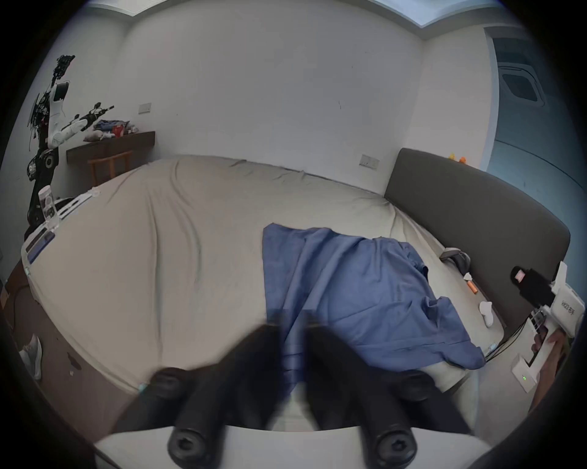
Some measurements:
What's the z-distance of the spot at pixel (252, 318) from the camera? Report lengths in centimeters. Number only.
27.2

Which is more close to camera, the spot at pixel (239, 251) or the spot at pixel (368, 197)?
spot at pixel (239, 251)

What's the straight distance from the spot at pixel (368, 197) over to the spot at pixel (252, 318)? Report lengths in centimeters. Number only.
123.1

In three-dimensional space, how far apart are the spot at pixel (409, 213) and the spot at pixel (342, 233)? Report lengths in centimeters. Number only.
84.2

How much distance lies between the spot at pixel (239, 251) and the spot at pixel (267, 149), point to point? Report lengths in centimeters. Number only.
116.5

